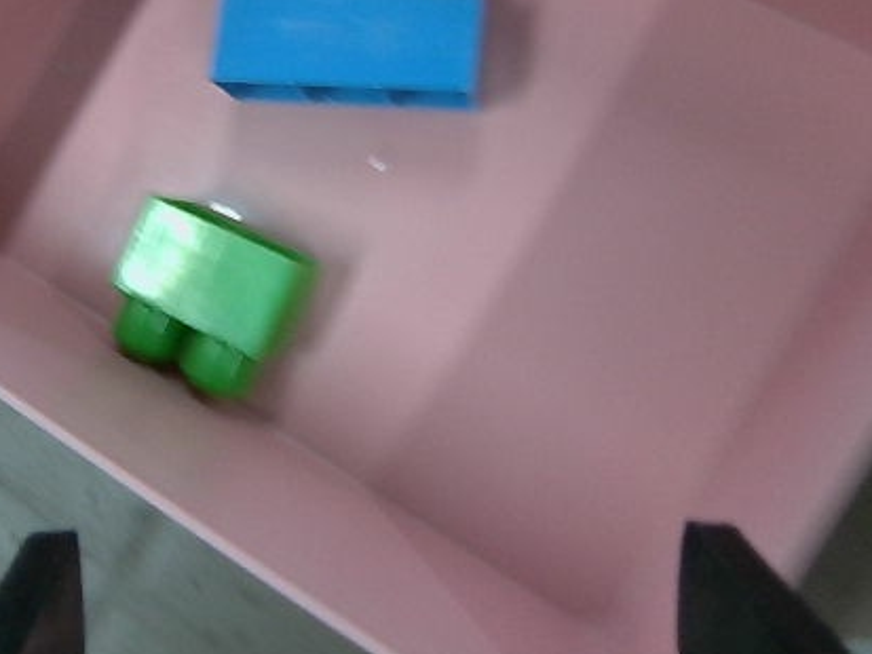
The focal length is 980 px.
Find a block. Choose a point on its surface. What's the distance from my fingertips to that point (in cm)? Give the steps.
Where the fingertips would meet: at (374, 549), depth ≈ 16.0 cm
Block: at (347, 36), depth ≈ 34.4 cm
Ahead = object depth − fingertip depth = 34.4 − 16.0 = 18.4 cm
Right of the fingertips ≈ 0.4 cm
Down from the fingertips ≈ -11.4 cm
Distance = √(ahead² + right² + down²) = √(18.4² + 0.4² + (-11.4)²) = 21.6 cm
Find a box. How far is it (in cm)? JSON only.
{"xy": [628, 300], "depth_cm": 34.4}
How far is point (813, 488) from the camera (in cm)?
24.6
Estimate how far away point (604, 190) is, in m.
0.350
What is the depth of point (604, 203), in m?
0.349
